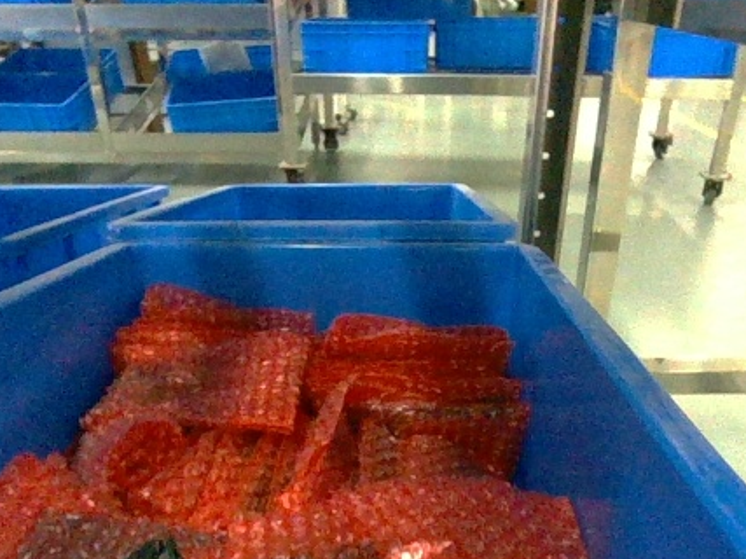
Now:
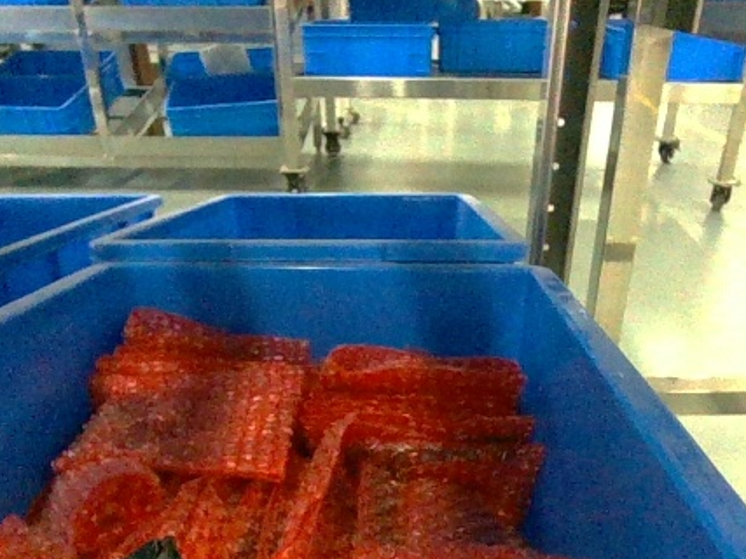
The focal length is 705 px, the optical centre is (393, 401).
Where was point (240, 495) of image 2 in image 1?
[252, 446]
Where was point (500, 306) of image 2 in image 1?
[491, 281]
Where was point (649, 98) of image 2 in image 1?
[632, 93]
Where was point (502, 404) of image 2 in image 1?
[492, 367]
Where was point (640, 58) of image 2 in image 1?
[623, 53]
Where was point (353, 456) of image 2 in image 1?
[355, 416]
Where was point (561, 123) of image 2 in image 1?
[550, 115]
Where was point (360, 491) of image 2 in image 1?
[362, 444]
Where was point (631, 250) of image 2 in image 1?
[617, 239]
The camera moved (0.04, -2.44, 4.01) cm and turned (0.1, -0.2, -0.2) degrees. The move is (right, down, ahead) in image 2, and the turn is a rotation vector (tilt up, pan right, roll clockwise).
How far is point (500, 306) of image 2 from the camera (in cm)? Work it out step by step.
Match in image 1: (491, 281)
Lens distortion: small
With the camera's turn undone = (491, 281) rotated by (-0.1, 0.2, 0.2) degrees = (494, 283)
Shift in y = 283 - 306 = -23 px
Pixels from centre = 283 - 401 = -118 px
Depth = (focal length · move down - pixels from centre · move ahead) / shift = (705 · (-2.44) - (-118) · 4.01) / (-23) = (-1720.2 - (-473.18)) / (-23) = -1247.02 / (-23) = 54.2 cm
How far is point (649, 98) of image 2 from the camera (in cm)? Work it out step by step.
Match in image 1: (632, 93)
Lens distortion: small
With the camera's turn undone = (632, 93) rotated by (-0.1, 0.2, 0.2) degrees = (636, 95)
Shift in x = 636 - 649 = -13 px
Pixels from centre = 636 - 393 = 243 px
Depth = (focal length · move right - pixels from centre · move ahead) / shift = (705 · 0.04 - 243 · 4.01) / (-13) = (28.2 - 974.43) / (-13) = -946.23 / (-13) = 72.8 cm
